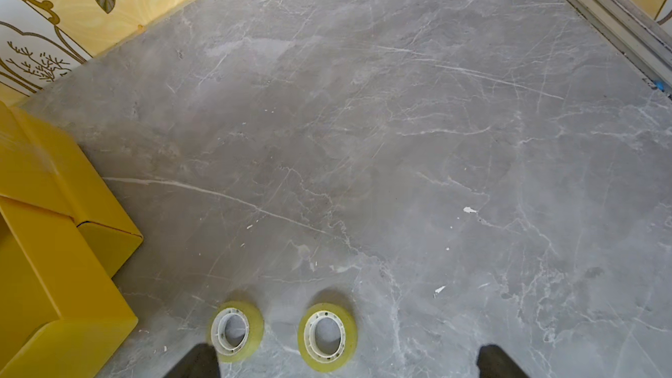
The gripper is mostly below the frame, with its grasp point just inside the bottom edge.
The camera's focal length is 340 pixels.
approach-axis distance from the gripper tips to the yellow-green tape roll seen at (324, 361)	11 centimetres
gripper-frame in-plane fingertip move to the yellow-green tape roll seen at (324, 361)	1 centimetre to the left, 16 centimetres down
